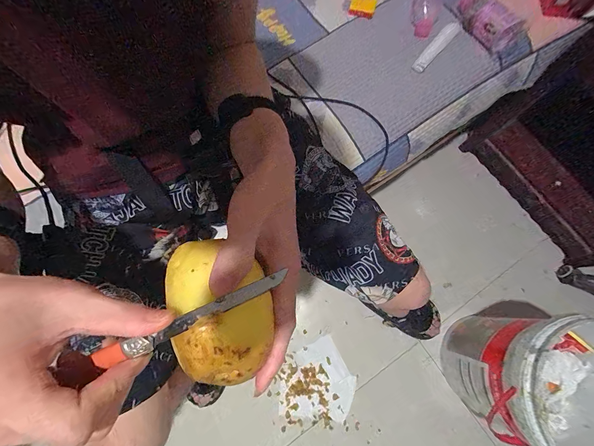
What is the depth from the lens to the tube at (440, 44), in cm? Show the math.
Edges: (458, 22), (414, 70)
Physical size across the line of sight ≈ 14.8 cm
Size in pixels = √((458 − 414)² + (70 − 22)²) = 65 px
Focal length ≈ 280 px
Distance from the camera = focal length × physical size ÷ size in pixels = 280 × 14.8 ÷ 65 = 63.8 cm
